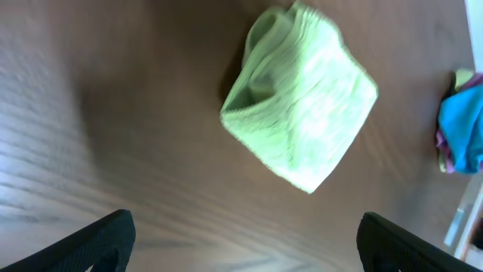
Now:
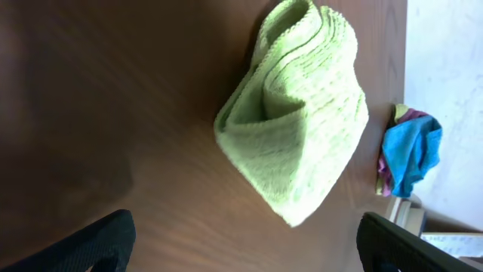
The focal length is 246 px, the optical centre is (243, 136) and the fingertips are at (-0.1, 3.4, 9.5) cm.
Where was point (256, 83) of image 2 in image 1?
[244, 79]
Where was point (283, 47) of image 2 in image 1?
[261, 51]
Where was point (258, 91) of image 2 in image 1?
[245, 85]
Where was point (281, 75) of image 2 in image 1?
[264, 71]
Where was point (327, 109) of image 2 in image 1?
[314, 92]
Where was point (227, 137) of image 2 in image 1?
[227, 120]
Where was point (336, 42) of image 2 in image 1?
[309, 38]
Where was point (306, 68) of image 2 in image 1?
[284, 63]
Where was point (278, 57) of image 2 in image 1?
[259, 58]
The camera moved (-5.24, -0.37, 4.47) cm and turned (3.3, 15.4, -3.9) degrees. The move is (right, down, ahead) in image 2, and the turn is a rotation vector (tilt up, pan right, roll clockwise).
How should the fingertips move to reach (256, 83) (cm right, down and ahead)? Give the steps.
Match in image 1: (244, 79)
Lens distortion: small
Without the rotation = (244, 79) rotated by (-3.3, -15.4, 3.9) degrees = (180, 90)
Disparity in x = 180 - 256 = -76 px
Pixels from centre = 180 - 243 = -63 px
Depth = (focal length * move right - pixels from centre * move ahead) / disparity = (246 * (-5.24) - (-63) * 4.47) / (-76) = (-1289.04 - (-281.61)) / (-76) = -1007.43 / (-76) = 13.3 cm
Right of the camera = (x - centre x) * depth / focal length = (256 - 243) * 13.3 / 246 = 0.7 cm
Down from the camera = (y - centre y) * depth / focal length = (83 - 136) * 13.3 / 246 = -2.9 cm
Offset = (right, down, depth) - fingertips = (0.7, -2.9, 13.3) - (-0.1, 3.4, 9.5) = (0.8, -6.3, 3.8) cm
Between the fingers? no
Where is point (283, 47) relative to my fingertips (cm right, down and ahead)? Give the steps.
Match in image 1: (261, 51)
Lens distortion: small
Without the rotation = (261, 51) rotated by (-3.3, -15.4, 3.9) degrees = (200, 65)
Disparity in x = 200 - 283 = -83 px
Pixels from centre = 200 - 243 = -43 px
Depth = (focal length * move right - pixels from centre * move ahead) / disparity = (246 * (-5.24) - (-43) * 4.47) / (-83) = (-1289.04 - (-192.21)) / (-83) = -1096.83 / (-83) = 13.2 cm
Right of the camera = (x - centre x) * depth / focal length = (283 - 243) * 13.2 / 246 = 2.1 cm
Down from the camera = (y - centre y) * depth / focal length = (47 - 136) * 13.2 / 246 = -4.8 cm
Offset = (right, down, depth) - fingertips = (2.1, -4.8, 13.2) - (-0.1, 3.4, 9.5) = (2.2, -8.2, 3.7) cm
Between the fingers? no
